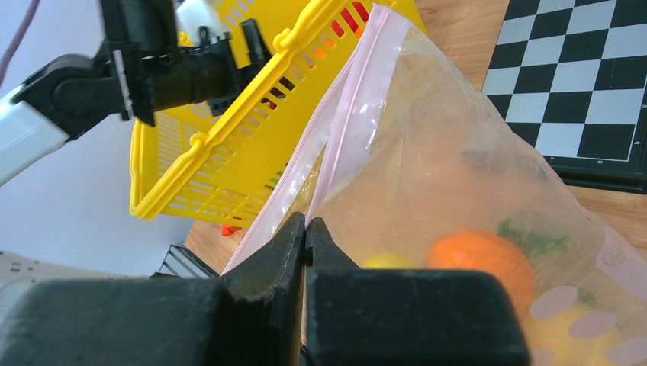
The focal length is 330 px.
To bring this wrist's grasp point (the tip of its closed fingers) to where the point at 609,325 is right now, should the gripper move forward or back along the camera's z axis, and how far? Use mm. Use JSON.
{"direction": "forward", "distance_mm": 90}

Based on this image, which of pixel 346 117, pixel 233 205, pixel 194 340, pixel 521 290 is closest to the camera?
pixel 194 340

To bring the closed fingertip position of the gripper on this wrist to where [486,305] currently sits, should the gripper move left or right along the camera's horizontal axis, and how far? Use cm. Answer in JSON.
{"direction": "right", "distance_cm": 2.2}

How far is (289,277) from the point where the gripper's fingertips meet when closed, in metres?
0.07

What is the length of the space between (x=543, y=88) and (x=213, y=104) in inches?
15.56

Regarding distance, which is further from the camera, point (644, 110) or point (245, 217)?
point (245, 217)

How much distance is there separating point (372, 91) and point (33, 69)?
73.3 centimetres

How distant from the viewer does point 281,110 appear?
15.38 inches

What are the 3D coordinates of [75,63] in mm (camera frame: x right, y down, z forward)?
(-241, -116, 318)

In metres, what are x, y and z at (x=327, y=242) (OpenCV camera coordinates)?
(0.003, 0.020, 0.108)

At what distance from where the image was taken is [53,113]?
12.09 inches

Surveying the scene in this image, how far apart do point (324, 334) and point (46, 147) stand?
396mm

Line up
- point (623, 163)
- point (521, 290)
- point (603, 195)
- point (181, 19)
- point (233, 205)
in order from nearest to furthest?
point (521, 290)
point (623, 163)
point (603, 195)
point (181, 19)
point (233, 205)

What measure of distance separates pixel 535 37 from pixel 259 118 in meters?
0.33

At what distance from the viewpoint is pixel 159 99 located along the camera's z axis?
353 millimetres

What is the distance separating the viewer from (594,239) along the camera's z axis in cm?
24.3

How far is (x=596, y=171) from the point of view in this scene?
0.29 metres

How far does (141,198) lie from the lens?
0.43 meters

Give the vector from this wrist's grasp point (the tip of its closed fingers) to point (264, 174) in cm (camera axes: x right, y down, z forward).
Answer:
(-7.1, -2.7, 30.6)

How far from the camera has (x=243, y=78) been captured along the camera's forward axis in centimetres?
41.2

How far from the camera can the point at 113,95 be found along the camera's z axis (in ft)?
1.06

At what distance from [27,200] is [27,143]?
16.61 inches

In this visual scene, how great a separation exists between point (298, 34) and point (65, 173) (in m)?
0.60

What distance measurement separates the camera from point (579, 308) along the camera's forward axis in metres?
0.25

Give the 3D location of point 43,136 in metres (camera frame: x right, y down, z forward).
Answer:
(-0.266, -0.043, 0.311)

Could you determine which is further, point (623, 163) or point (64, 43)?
point (64, 43)
